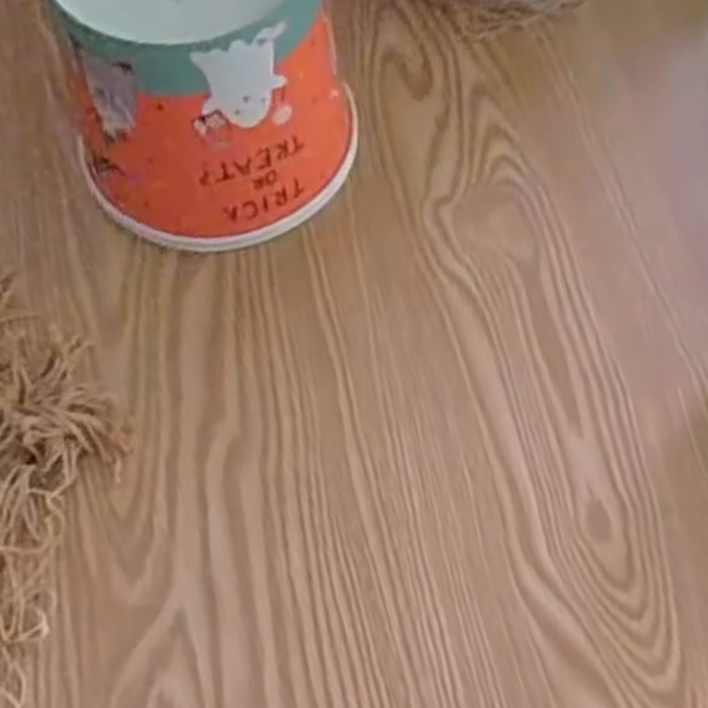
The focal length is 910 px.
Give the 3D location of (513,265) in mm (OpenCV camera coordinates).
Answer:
(93, -51, 526)

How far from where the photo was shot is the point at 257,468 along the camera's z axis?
0.472 meters

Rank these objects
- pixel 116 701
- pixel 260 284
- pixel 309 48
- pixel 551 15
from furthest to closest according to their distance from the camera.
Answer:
pixel 551 15 → pixel 260 284 → pixel 309 48 → pixel 116 701

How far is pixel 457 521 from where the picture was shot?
1.500 feet

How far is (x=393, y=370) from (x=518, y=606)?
142 millimetres

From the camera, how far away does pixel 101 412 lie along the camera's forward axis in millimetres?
486

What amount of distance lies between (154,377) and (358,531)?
141 mm

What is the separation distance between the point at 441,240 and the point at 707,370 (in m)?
0.168

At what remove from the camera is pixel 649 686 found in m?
0.419

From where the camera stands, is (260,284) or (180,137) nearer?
(180,137)

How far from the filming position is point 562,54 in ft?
1.959

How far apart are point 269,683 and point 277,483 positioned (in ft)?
0.324

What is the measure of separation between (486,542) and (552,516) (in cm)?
3.7

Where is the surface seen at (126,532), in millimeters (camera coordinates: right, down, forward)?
(-114, 90, 458)

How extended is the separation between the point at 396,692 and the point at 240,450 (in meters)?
0.146

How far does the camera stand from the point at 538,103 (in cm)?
57.8

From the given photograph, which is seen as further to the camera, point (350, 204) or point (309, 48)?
point (350, 204)

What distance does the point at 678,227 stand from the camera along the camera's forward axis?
53.6 centimetres

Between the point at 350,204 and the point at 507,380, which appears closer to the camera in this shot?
the point at 507,380

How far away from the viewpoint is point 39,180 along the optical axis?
1.827 feet

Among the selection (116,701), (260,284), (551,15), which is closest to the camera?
(116,701)

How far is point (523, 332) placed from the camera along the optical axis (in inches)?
19.93

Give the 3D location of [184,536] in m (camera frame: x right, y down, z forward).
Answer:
(-0.085, 0.092, 0.457)
